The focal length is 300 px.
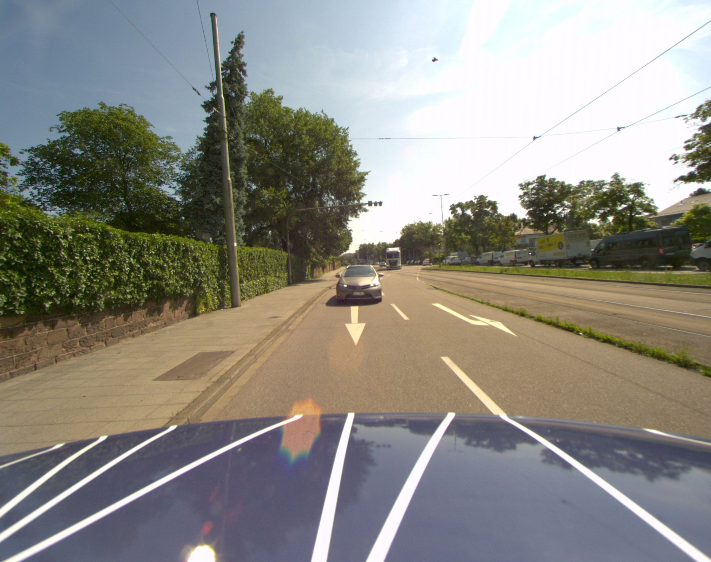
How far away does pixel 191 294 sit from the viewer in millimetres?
8341

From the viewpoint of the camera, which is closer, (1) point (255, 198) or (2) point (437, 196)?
(1) point (255, 198)

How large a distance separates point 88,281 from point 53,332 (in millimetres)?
930

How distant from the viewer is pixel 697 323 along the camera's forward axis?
6.47m

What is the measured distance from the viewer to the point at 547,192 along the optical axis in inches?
1257

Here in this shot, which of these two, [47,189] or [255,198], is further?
[255,198]

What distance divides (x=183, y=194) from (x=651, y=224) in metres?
67.0

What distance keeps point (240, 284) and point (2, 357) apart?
8.43 metres

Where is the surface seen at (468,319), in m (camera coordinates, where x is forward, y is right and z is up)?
(8.21, 3.09, -1.05)

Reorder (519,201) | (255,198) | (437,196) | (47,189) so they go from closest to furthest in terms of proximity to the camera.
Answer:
(47,189) → (255,198) → (519,201) → (437,196)

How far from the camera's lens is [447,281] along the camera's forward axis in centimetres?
2051

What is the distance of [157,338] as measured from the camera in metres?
7.03

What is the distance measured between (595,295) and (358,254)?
49045 mm

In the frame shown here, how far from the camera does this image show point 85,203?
15095mm

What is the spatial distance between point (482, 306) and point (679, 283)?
7.64 metres

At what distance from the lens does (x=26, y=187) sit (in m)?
13.6

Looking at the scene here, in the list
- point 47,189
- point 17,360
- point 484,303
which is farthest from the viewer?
point 47,189

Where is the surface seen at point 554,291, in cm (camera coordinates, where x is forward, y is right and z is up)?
(1256, 834, -41)

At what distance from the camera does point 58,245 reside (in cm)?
458

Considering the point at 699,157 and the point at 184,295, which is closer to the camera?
the point at 184,295

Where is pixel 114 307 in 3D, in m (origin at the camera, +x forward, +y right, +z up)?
(5.80, -4.76, -0.50)

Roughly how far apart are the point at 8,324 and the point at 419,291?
48.4ft

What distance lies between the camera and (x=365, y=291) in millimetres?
11707
